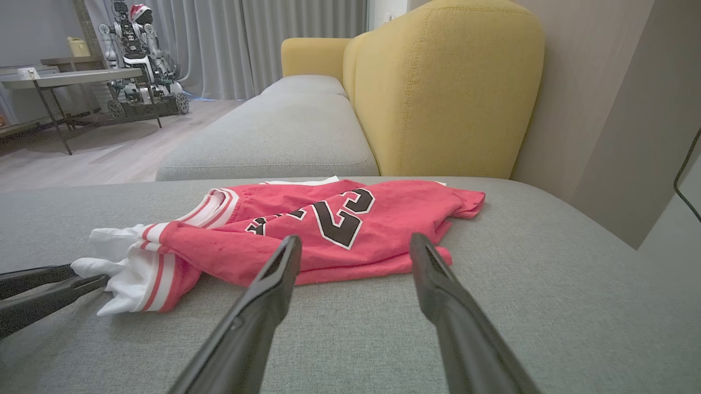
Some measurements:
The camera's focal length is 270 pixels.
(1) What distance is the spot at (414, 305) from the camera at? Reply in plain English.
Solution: About 9.5 inches.
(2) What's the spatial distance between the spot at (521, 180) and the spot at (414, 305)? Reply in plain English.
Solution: About 22.3 inches.
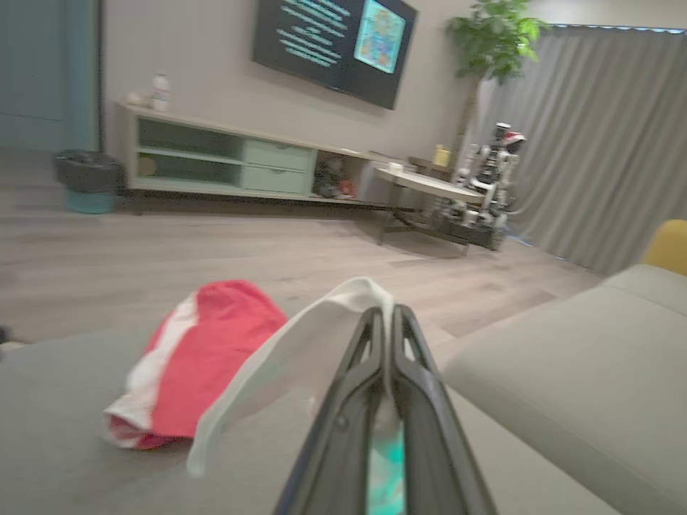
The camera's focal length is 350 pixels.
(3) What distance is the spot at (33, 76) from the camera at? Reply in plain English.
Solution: About 88.1 inches.
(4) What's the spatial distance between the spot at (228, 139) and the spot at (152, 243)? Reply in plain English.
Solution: About 36.2 inches.
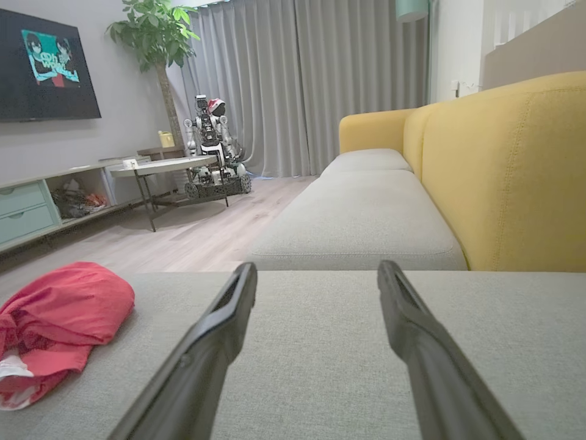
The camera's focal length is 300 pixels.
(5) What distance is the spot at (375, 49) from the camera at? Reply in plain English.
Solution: About 136.8 inches.
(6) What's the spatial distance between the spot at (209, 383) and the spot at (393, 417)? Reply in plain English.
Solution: About 9.7 inches.
